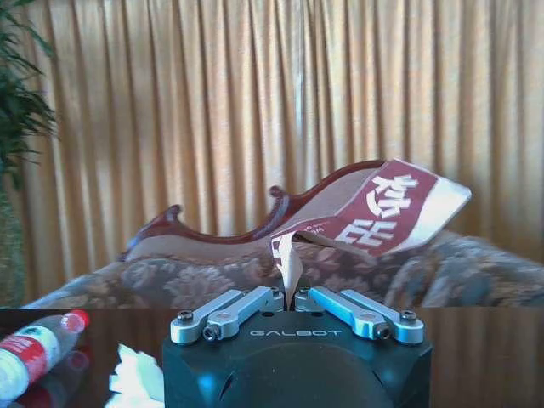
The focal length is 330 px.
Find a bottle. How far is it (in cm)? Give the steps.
Location: (31, 352)
Endpoints: (20, 329), (51, 367)
Size in pixels = √((51 − 20)² + (367 − 329)²) = 49 px
Physical size ≈ 6.2 cm
Depth = focal length × physical size / size in pixels = 330 × 6.2 / 49 = 41.8 cm
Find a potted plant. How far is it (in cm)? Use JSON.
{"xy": [27, 116], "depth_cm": 190.4}
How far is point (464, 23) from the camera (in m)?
2.116
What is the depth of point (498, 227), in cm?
219.5
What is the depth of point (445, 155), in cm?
219.6
